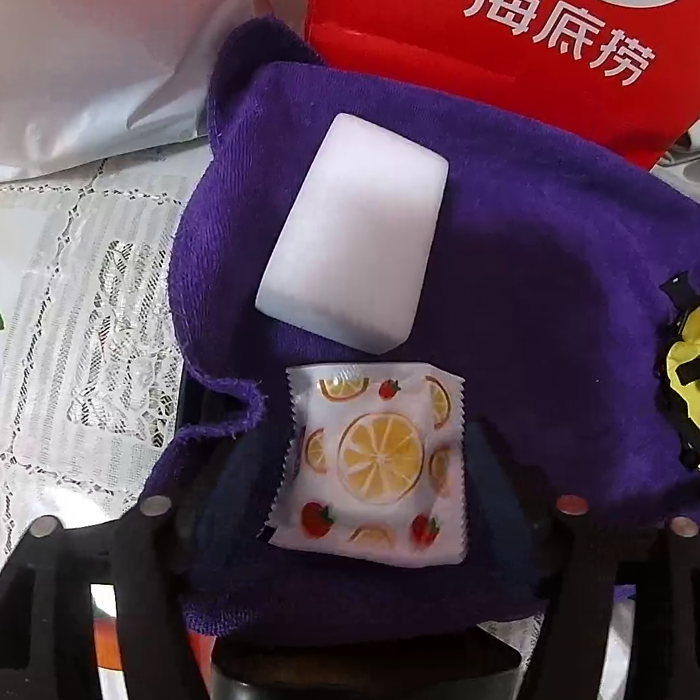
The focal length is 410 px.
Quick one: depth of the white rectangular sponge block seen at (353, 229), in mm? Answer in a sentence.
From where the picture was taken, the white rectangular sponge block seen at (353, 229) is about 130 millimetres away.

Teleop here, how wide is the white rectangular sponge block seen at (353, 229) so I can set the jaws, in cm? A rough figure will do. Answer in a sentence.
Width-wise, the white rectangular sponge block seen at (353, 229) comes in at 5 centimetres.

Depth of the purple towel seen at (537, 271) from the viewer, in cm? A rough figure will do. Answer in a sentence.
The purple towel seen at (537, 271) appears at a camera distance of 18 centimetres.

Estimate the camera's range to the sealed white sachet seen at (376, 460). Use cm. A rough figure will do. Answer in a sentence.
Seen from the camera, the sealed white sachet seen at (376, 460) lies at a depth of 13 centimetres.

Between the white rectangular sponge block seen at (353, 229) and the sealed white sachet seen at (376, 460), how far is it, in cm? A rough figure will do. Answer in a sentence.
The 3D distance between the sealed white sachet seen at (376, 460) and the white rectangular sponge block seen at (353, 229) comes to 8 centimetres.

